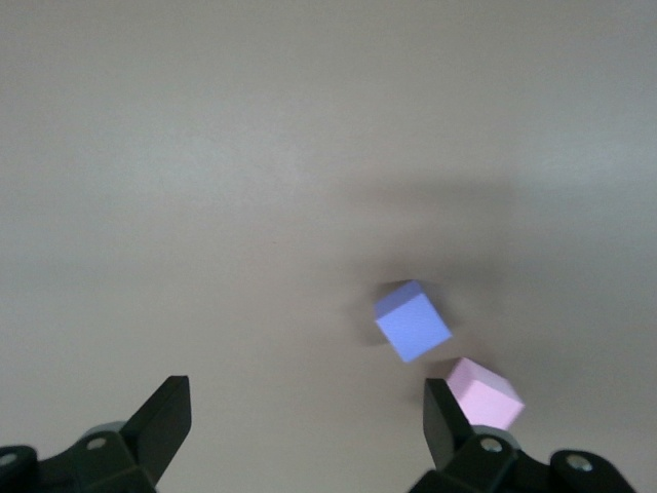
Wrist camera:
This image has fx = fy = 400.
Do I correct left or right to get aligned with the blue block? Answer: right
How far in the gripper's pointing direction does the blue block lie beyond the fingertips in cm? Answer: 27.0 centimetres
